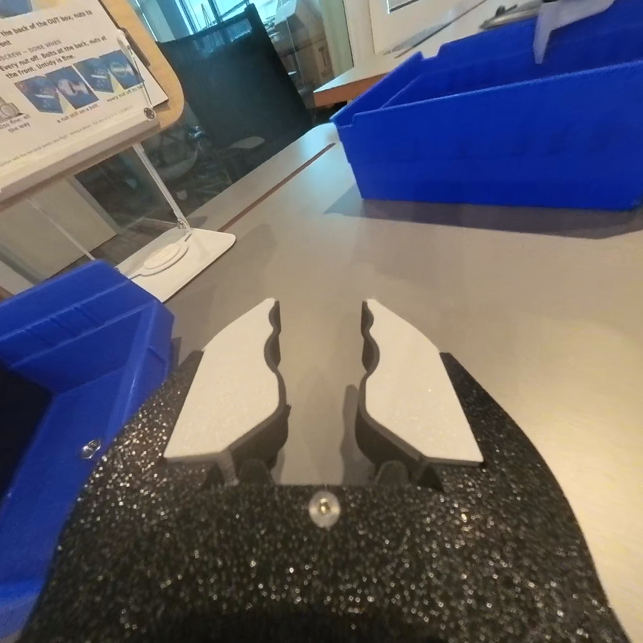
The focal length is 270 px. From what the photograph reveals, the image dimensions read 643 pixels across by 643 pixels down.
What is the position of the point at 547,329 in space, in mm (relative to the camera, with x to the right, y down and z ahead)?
(148, 5, 176)

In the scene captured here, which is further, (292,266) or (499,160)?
(292,266)

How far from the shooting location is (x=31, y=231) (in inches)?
103.79

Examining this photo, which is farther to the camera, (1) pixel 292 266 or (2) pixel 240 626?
(1) pixel 292 266

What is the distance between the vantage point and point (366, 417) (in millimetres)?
72

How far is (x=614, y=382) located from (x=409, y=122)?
0.854 ft

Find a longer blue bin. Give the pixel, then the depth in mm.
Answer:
[504, 149], 230 mm

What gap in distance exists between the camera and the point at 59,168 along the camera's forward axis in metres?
0.30

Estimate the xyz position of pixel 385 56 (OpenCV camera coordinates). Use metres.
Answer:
(0.175, -0.719, 0.733)

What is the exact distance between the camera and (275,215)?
431 mm

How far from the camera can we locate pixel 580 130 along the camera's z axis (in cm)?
19.4

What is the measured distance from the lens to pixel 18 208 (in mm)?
2537

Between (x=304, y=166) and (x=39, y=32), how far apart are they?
372 mm

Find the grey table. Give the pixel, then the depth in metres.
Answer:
[347, 243], 0.315 metres

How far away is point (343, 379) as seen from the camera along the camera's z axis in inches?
7.78

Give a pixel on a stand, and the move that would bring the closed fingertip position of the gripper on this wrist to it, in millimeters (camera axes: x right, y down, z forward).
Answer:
[69,86], offset (-286, -257, 162)

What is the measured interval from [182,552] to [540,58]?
49.8 cm

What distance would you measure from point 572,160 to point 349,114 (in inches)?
9.33

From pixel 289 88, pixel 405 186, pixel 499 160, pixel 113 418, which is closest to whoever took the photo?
pixel 113 418

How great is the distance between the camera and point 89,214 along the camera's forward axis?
293.1cm
